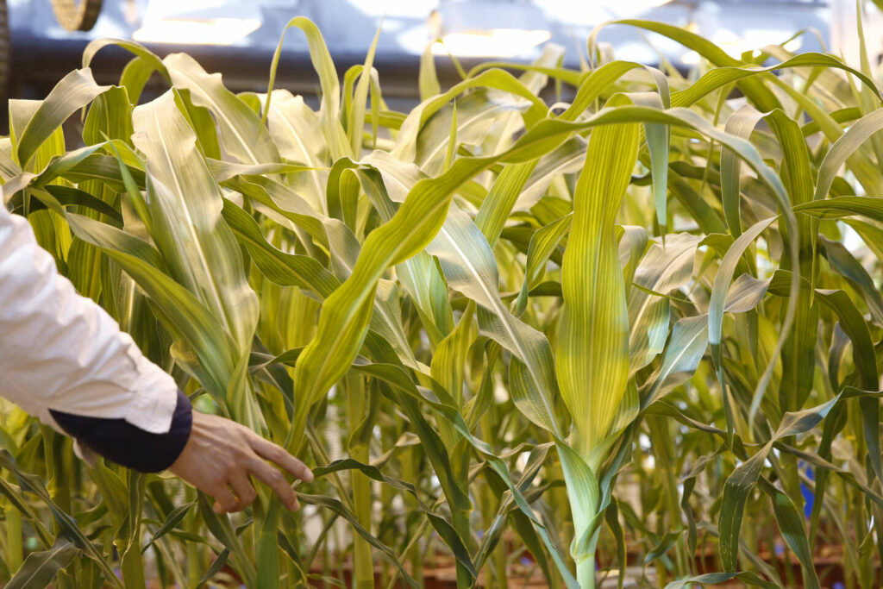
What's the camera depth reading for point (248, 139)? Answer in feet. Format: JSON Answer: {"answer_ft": 6.3}
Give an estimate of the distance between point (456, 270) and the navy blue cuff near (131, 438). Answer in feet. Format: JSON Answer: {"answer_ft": 1.5}
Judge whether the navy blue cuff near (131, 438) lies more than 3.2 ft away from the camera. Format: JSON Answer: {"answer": true}
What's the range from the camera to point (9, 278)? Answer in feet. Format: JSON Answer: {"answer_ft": 4.2}
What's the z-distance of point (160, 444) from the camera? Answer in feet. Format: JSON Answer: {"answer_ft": 4.5}
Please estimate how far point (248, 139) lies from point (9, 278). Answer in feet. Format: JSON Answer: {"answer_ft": 2.3}
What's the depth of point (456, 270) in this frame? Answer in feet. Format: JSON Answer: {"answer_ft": 5.0}
